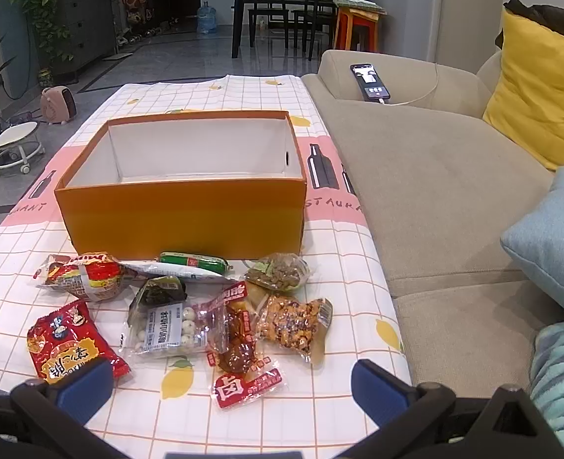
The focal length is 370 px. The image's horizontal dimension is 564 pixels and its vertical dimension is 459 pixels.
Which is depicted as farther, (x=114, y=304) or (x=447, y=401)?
(x=114, y=304)

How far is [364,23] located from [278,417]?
109.96 inches

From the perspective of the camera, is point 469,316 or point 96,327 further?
point 469,316

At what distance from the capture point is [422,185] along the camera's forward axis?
0.629 metres

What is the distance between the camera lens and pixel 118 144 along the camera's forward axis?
559 mm

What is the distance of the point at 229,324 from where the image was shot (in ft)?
1.147

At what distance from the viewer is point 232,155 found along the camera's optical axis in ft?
1.945

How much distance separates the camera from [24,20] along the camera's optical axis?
2.084 meters

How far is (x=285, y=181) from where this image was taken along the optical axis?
39.3 cm

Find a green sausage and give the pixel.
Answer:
[195, 261]

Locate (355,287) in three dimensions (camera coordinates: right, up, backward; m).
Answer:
(0.087, -0.067, -0.428)

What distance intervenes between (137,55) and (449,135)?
11.904 feet

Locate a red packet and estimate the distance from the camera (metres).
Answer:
[69,343], 0.313 metres

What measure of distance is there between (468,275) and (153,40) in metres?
4.797

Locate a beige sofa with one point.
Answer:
[437,177]

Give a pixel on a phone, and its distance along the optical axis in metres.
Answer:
[370, 80], 1.031 metres

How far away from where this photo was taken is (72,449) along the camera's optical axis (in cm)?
5.1

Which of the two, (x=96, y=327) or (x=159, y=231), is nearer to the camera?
(x=96, y=327)

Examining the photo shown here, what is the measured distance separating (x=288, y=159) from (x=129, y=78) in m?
2.689

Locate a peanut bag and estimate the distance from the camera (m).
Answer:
(296, 324), 0.356 m

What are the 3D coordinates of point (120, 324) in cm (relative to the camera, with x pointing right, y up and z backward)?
(-17.5, -10.1, -36.7)

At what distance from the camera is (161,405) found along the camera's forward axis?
29.9cm
